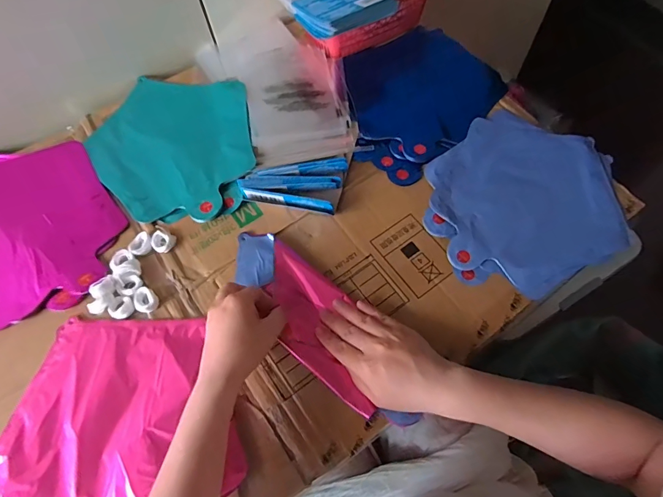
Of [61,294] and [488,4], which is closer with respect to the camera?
[61,294]

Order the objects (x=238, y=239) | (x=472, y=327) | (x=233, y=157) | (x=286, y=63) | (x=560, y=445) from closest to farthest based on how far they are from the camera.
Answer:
1. (x=560, y=445)
2. (x=472, y=327)
3. (x=238, y=239)
4. (x=233, y=157)
5. (x=286, y=63)

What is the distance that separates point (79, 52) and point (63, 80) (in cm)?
4.7

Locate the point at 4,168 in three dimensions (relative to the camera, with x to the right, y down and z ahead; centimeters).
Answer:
(-43.1, -10.6, 56.0)

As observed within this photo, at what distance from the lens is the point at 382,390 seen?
14.97 inches

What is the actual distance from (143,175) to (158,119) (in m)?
0.095

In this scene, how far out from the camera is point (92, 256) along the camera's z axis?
1.608ft

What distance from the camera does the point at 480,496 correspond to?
46.5 cm

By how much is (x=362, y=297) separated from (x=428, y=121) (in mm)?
271

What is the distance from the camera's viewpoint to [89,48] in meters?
0.610

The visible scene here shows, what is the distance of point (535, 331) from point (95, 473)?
2.803ft

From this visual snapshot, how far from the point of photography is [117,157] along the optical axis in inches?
21.80

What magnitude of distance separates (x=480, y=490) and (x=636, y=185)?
7.379 ft

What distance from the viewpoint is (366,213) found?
503 mm

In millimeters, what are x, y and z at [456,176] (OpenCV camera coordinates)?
(163, -93, 515)

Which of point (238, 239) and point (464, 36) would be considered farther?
point (464, 36)

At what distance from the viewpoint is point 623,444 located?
339 millimetres

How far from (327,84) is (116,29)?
322mm

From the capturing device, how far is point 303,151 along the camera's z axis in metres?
0.536

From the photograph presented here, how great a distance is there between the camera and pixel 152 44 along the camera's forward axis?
646 mm

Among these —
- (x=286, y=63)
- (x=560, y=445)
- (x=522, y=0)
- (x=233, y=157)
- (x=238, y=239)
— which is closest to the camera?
(x=560, y=445)

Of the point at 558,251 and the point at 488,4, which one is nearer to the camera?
the point at 558,251

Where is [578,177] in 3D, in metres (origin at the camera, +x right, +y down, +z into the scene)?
(0.327, -0.093, 0.514)
